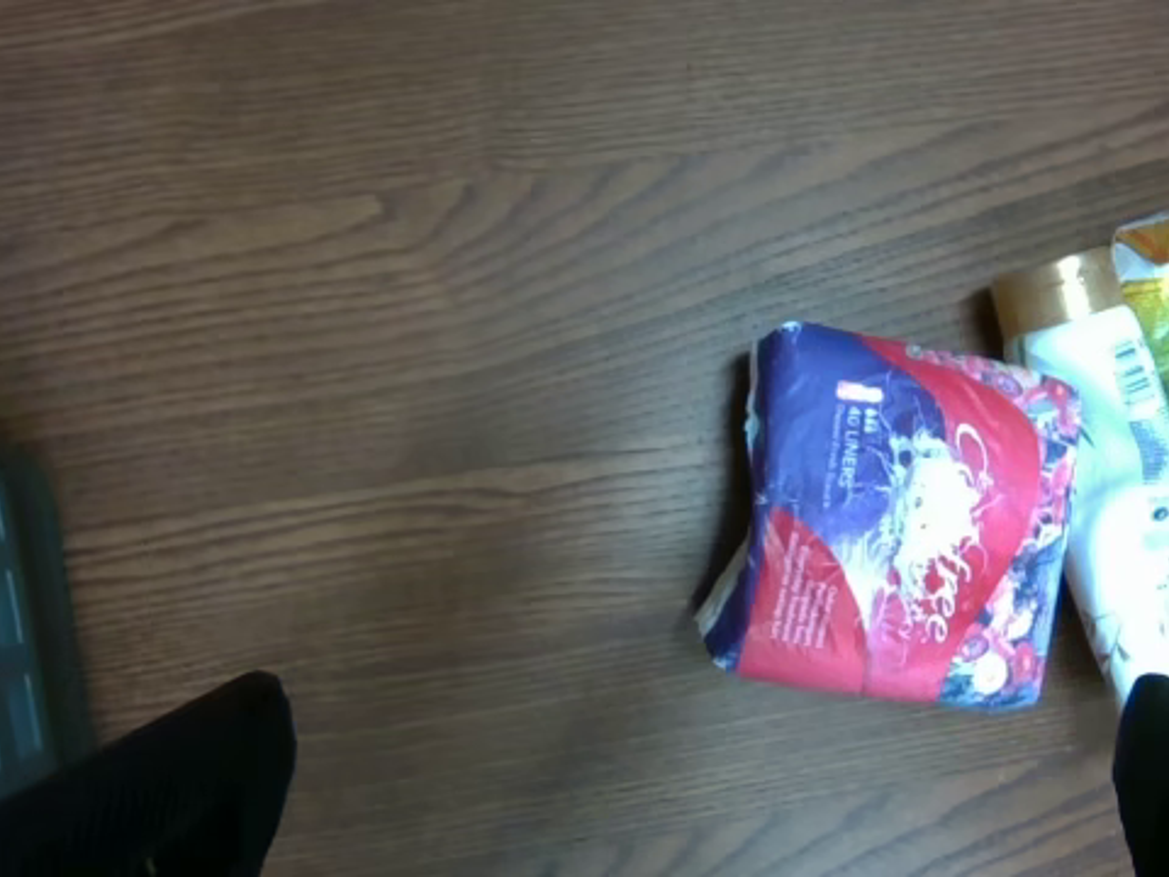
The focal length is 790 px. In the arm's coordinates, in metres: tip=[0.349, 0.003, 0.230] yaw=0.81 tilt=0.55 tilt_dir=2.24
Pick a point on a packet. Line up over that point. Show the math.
Packet: at (890, 583)
Going straight down, the gripper lands at: (643, 570)
Offset right in the image ≈ 0.086 m
Offset up in the image ≈ 0.000 m
Image right, in the arm's axes = (cos(yaw), sin(yaw)) = (cos(0.81), sin(0.81)) = (0.689, 0.724)
Image up, in the arm's axes = (-sin(yaw), cos(yaw)) = (-0.724, 0.689)
Move = offset right × image right + offset up × image up = 0.086 × (0.689, 0.724) + 0.000 × (-0.724, 0.689) = (0.059, 0.062) m
New position = tip + move = (0.349, 0.003) + (0.059, 0.062) = (0.408, 0.065) m
Distance to move = √(0.059² + 0.062²) = 0.086 m
Lined up already (within 0.02 m)? 0.086 ≥ 0.02, so no
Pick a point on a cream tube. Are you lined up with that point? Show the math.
Cream tube: at (1067, 320)
Going straight down, the gripper lands at: (643, 570)
Offset right in the image ≈ 0.166 m
Offset up in the image ≈ 0.101 m
Image right, in the arm's axes = (cos(yaw), sin(yaw)) = (cos(0.81), sin(0.81)) = (0.689, 0.724)
Image up, in the arm's axes = (-sin(yaw), cos(yaw)) = (-0.724, 0.689)
Move = offset right × image right + offset up × image up = 0.166 × (0.689, 0.724) + 0.101 × (-0.724, 0.689) = (0.041, 0.190) m
New position = tip + move = (0.349, 0.003) + (0.041, 0.190) = (0.390, 0.193) m
Distance to move = √(0.041² + 0.190²) = 0.194 m
Lined up (within 0.02 m)? 0.194 ≥ 0.02, so no
